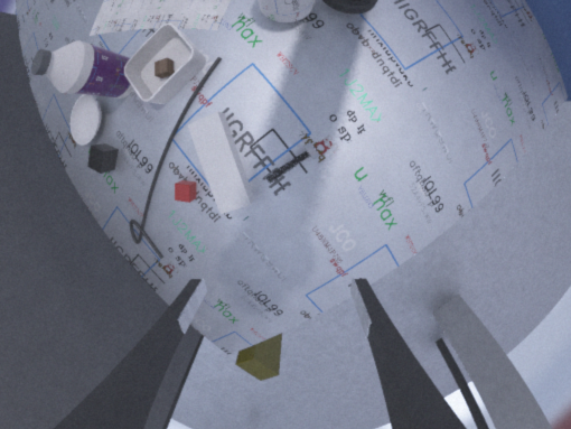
How much distance separates the camera from the point at (x=200, y=383)?
Answer:
198.4 cm.
How far is it from the tray at pixel (x=157, y=50) over to the block at pixel (x=221, y=162)?
Answer:
21.2 cm.
Give the depth of the tray at pixel (x=157, y=50) relative to the camera.
Answer:
23.8 cm.
what is distance of the point at (x=308, y=137) to the camera
Answer:
28.4 cm.
